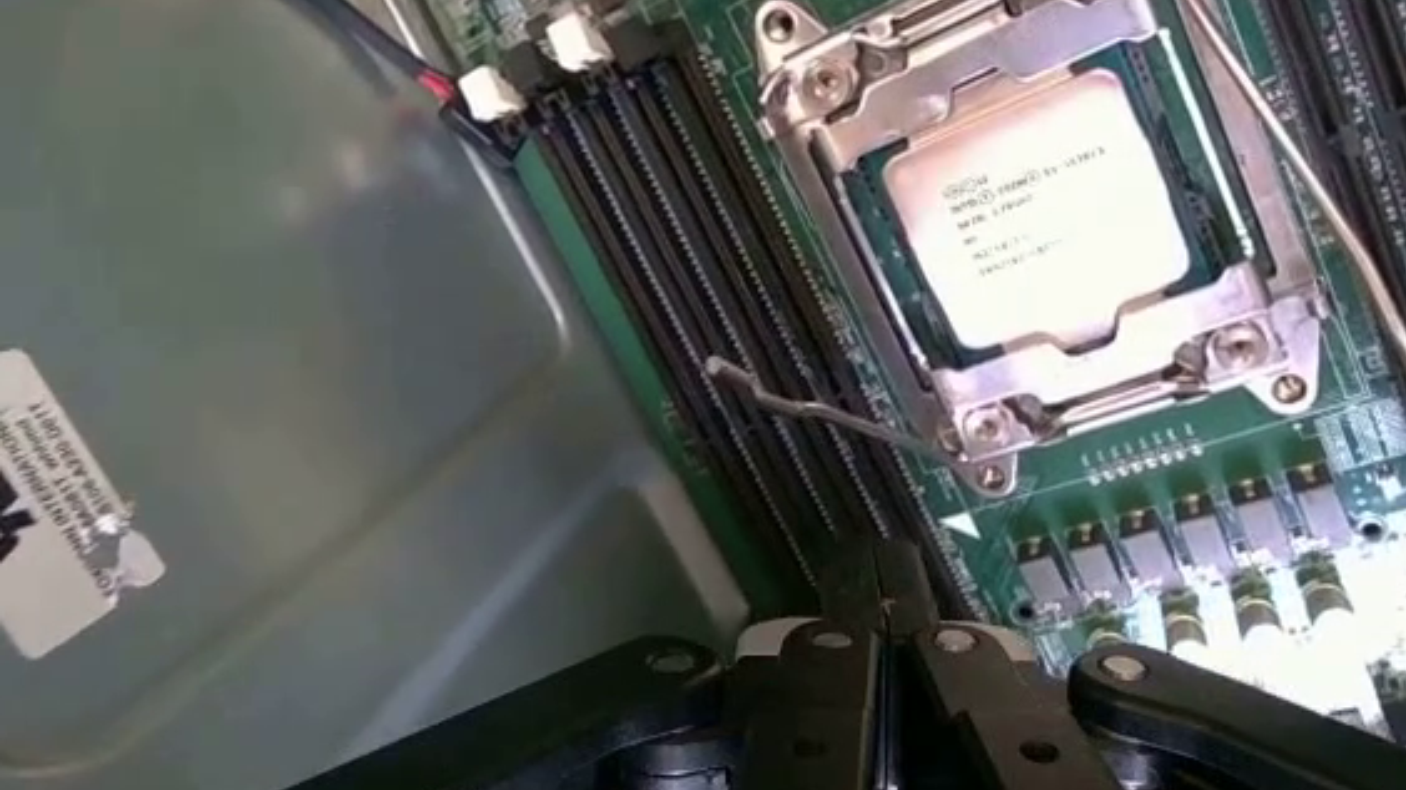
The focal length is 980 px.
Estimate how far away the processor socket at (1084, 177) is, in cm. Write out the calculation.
True span ≈ 7.6 cm
Edge pixels: (848, 293), (1243, 100)
Span in pixels = √((1243 − 848)² + (293 − 100)²) = 440 px
Distance = focal length × true span / span in pixels = 980 × 7.6 / 440 = 16.9 cm
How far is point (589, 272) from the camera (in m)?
0.202
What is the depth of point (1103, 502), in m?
0.190
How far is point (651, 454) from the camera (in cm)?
21.2
